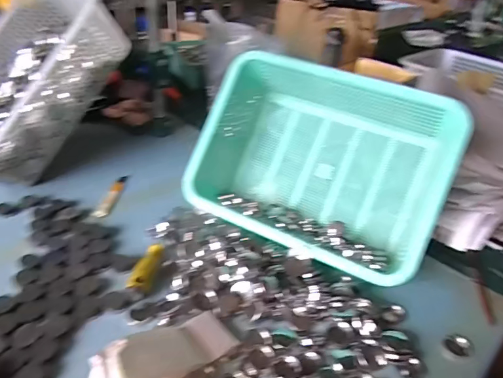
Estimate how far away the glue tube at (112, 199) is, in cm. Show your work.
Endpoints: (128, 175), (97, 218)
Physical size ≈ 10.1 cm
Apparent size = √((128 − 97)² + (218 − 175)²) = 53 px
Focal length ≈ 410 px
Distance = focal length × physical size / apparent size = 410 × 10.1 / 53 = 78.1 cm
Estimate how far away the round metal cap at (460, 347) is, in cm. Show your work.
Endpoints: (443, 344), (473, 344)
Physical size ≈ 4.1 cm
Apparent size = 473 − 443 = 30 px
Distance = focal length × physical size / apparent size = 410 × 4.1 / 30 = 56.0 cm
